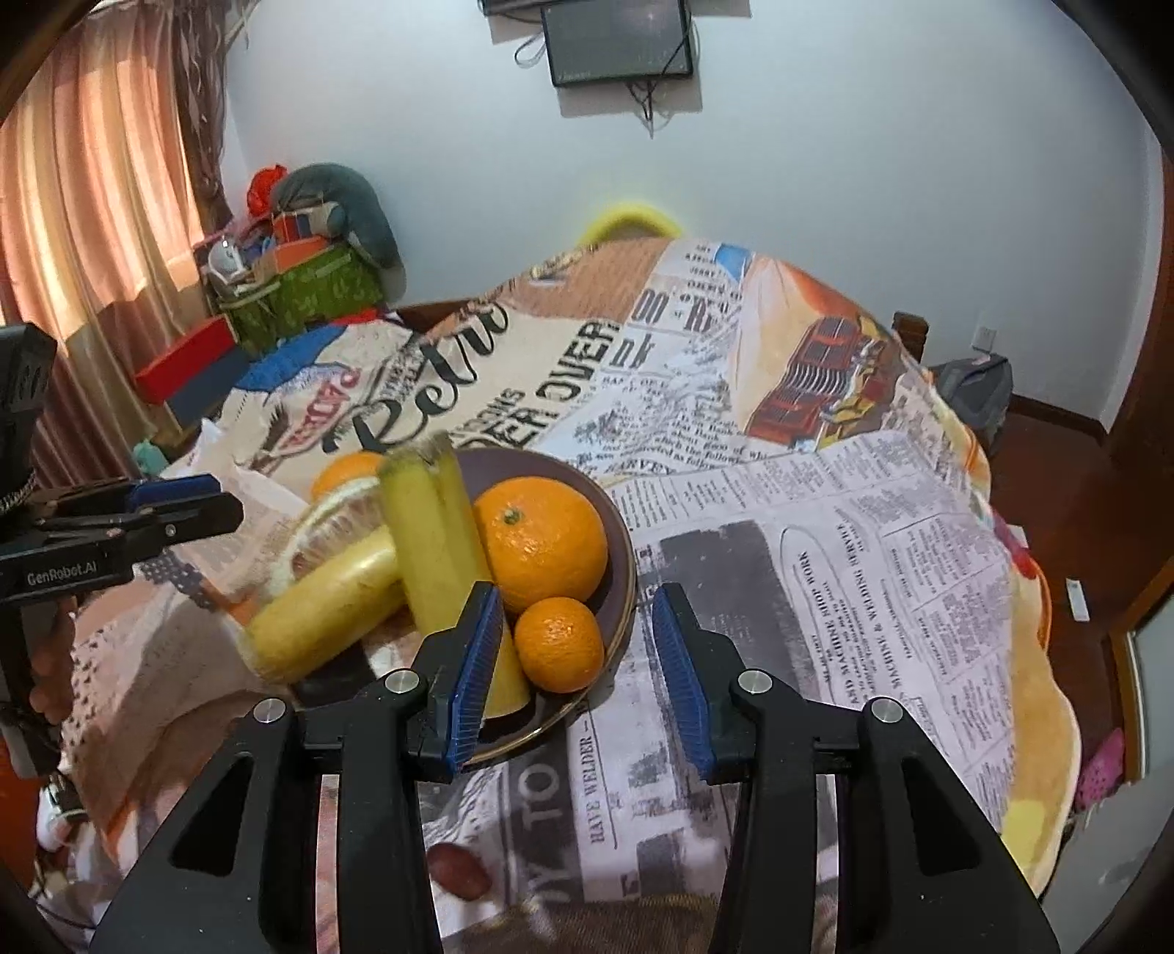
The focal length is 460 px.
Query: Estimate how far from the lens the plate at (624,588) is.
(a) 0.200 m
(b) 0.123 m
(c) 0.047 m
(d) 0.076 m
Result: a
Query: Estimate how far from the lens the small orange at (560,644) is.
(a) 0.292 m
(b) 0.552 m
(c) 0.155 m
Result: c
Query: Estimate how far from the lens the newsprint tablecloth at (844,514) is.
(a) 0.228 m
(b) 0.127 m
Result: a
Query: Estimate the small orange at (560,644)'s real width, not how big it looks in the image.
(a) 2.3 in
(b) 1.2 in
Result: b
